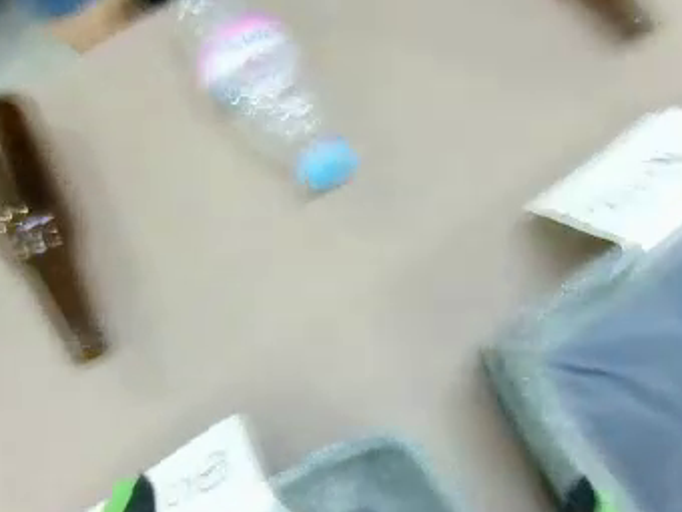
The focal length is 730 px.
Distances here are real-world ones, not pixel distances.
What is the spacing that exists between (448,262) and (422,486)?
16.7 centimetres

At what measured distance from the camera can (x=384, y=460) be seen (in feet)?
1.24

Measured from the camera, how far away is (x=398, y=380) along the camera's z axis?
452 millimetres

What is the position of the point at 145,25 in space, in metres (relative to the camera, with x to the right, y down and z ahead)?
(-0.151, -0.184, 0.542)

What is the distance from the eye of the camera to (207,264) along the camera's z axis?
474 mm

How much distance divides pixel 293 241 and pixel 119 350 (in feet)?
0.45

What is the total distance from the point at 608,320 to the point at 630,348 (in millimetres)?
22

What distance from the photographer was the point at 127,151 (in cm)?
49.8

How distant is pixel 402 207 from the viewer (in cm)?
50.4

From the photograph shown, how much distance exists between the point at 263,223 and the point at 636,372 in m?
0.26

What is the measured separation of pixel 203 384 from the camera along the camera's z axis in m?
0.44

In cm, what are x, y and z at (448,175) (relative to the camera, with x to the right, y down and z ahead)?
(7.7, -5.8, 51.5)

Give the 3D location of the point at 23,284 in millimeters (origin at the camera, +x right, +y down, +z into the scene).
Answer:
(-211, 16, 452)

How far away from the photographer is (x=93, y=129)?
1.647 feet

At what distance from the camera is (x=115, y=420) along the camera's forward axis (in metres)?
0.43

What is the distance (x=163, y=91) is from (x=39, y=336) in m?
0.20

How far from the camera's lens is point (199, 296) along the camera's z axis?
46.5 centimetres
